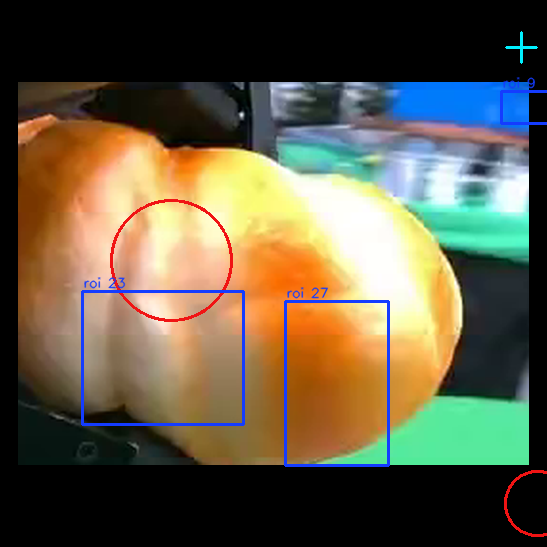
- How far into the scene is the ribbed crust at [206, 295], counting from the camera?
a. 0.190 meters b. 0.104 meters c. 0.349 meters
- b
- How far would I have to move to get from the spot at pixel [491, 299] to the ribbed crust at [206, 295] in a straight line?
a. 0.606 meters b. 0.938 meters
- b
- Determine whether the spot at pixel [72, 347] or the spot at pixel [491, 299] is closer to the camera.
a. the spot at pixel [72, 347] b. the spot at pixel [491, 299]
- a
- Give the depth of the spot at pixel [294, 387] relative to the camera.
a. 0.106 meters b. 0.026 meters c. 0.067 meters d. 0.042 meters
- a
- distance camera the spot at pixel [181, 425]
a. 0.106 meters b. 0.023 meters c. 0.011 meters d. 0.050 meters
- a
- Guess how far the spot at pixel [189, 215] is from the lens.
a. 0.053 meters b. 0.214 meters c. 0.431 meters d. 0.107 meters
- d
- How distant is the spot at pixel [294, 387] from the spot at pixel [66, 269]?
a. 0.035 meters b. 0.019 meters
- a
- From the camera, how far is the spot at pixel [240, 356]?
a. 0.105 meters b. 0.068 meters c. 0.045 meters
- a
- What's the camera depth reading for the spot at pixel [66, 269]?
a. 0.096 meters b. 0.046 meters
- a
